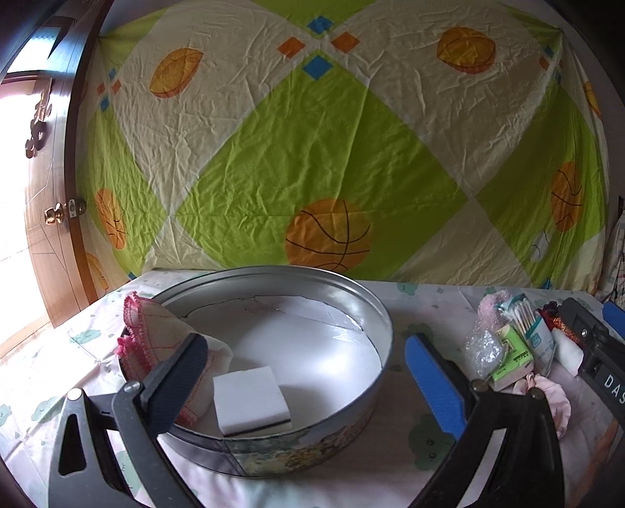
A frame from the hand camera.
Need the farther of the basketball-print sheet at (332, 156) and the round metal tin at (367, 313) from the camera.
The basketball-print sheet sits farther back.

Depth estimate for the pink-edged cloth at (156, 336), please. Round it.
Close to 19 cm.

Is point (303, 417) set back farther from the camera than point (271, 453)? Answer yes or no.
yes

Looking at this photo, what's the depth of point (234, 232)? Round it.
That's 42 cm.

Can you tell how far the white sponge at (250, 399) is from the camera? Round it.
Roughly 16 cm.

